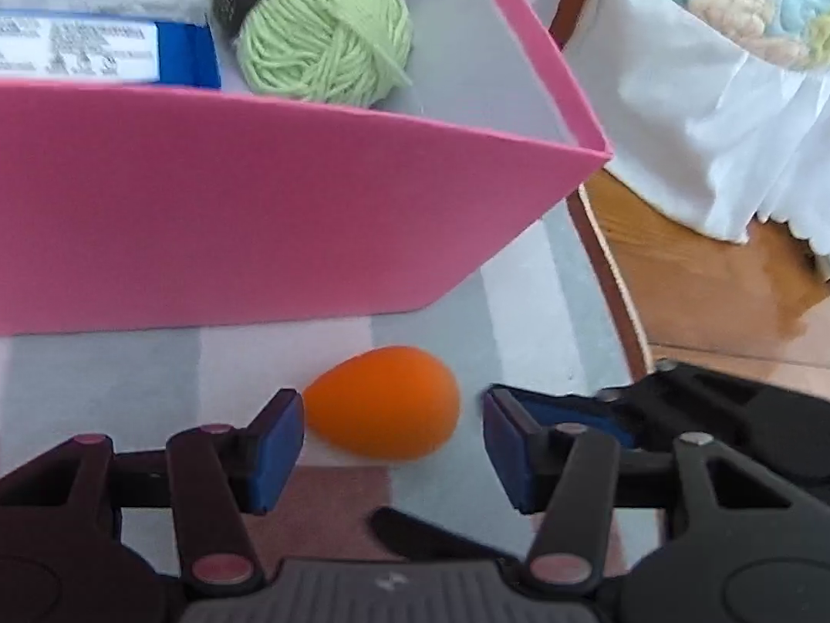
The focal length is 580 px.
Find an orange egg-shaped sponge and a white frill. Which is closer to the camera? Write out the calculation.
Orange egg-shaped sponge: at (382, 397), depth ≈ 17.6 cm
White frill: at (737, 126), depth ≈ 37.3 cm
Compare the depths: 17.6 < 37.3
Answer: orange egg-shaped sponge
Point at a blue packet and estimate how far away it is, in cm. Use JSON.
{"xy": [50, 50], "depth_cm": 15.5}
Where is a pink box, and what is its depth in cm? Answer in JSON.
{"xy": [150, 224], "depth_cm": 12.5}
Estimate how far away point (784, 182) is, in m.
0.549
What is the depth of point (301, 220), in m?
0.144
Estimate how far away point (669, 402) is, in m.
0.178
